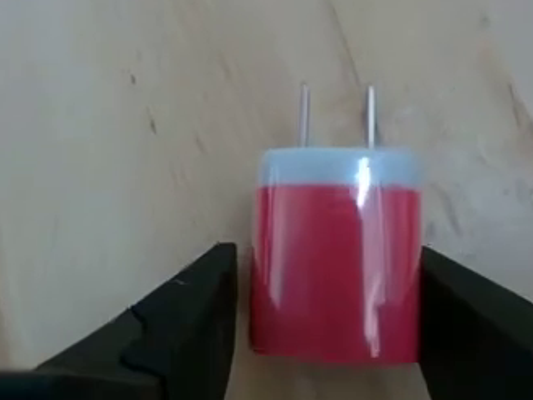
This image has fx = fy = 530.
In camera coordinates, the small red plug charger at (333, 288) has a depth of nine centimetres.
